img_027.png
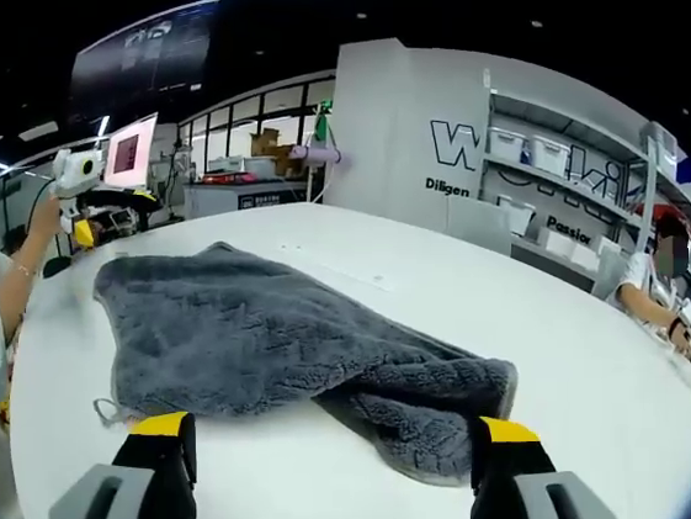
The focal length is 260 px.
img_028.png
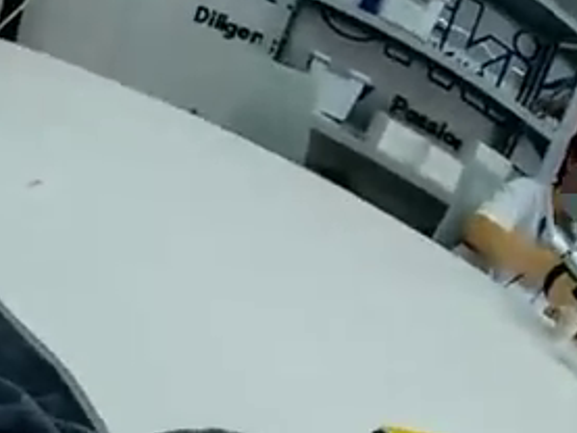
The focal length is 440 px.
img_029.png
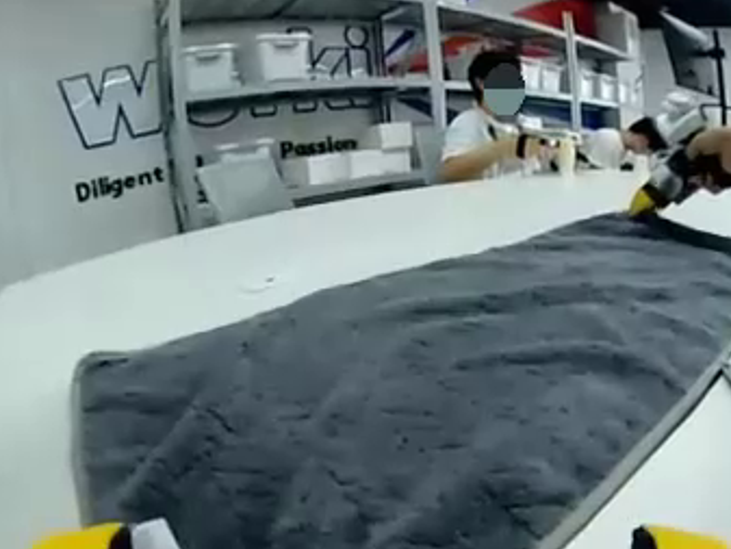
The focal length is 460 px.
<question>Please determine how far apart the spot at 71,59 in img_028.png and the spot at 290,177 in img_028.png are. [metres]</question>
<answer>2.324 m</answer>
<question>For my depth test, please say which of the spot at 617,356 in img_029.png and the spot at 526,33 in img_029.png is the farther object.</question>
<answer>the spot at 526,33 in img_029.png</answer>
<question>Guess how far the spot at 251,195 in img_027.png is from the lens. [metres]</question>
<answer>2.287 m</answer>
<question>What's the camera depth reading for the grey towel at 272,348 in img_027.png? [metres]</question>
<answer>0.217 m</answer>
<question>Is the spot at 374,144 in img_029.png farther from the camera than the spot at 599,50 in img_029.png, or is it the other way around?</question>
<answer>the spot at 599,50 in img_029.png</answer>
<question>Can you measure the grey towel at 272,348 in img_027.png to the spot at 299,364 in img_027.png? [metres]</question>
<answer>0.036 m</answer>
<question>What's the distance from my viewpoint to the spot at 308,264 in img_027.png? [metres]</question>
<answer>0.495 m</answer>
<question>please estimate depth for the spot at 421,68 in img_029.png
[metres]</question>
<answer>2.955 m</answer>
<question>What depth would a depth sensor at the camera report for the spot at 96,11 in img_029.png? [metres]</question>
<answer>1.955 m</answer>
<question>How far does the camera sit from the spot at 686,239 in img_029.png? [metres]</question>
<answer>0.516 m</answer>
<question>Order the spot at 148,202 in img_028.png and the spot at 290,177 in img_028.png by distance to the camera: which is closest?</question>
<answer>the spot at 148,202 in img_028.png</answer>
